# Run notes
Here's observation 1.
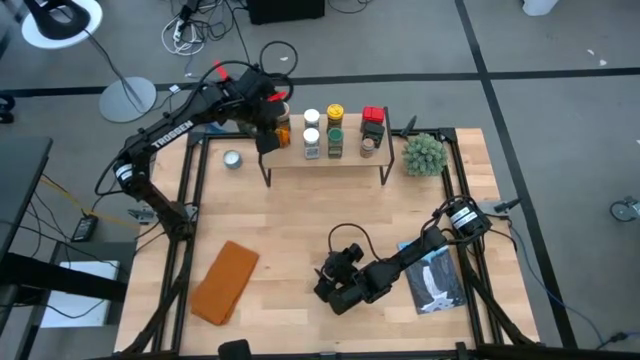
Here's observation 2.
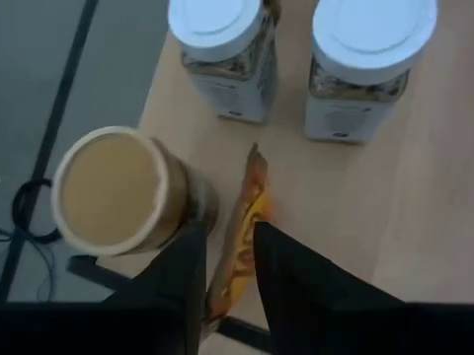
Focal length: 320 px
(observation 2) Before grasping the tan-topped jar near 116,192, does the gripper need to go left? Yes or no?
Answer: Yes
